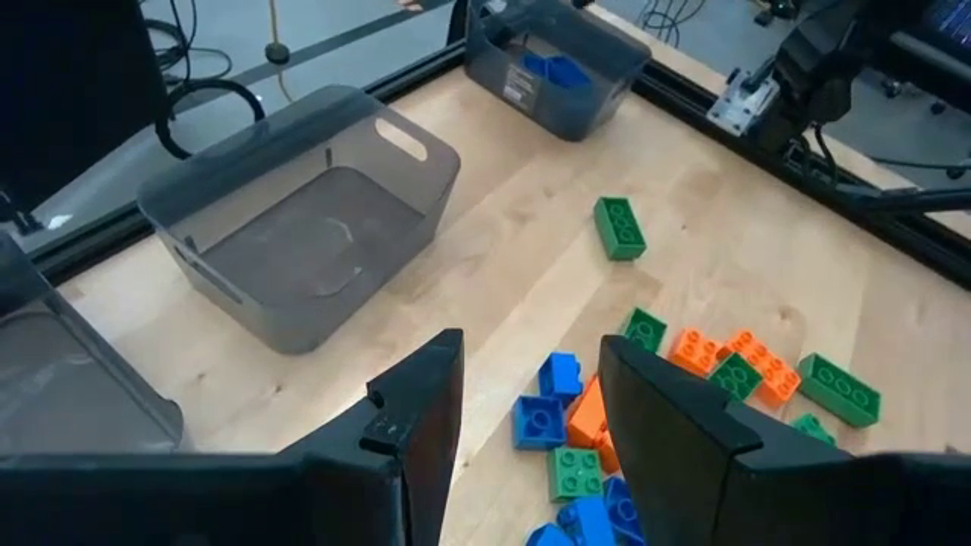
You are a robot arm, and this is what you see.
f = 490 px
**Question:** Determine how far the end effector tips are from the blue brick at x=537, y=410.
**Answer:** 25.1 centimetres

**Question:** Identify whether the end effector should move up or down in the wrist image to point at the green block at x=830, y=387.
**Answer:** Down

**Question:** 55 centimetres forward along the gripper axis — would that still leave it short of the green block at x=830, y=387? Return a boolean.
**Answer:** False

**Question:** gripper has to go left to reach the bin at x=295, y=213? Return a boolean.
**Answer:** True

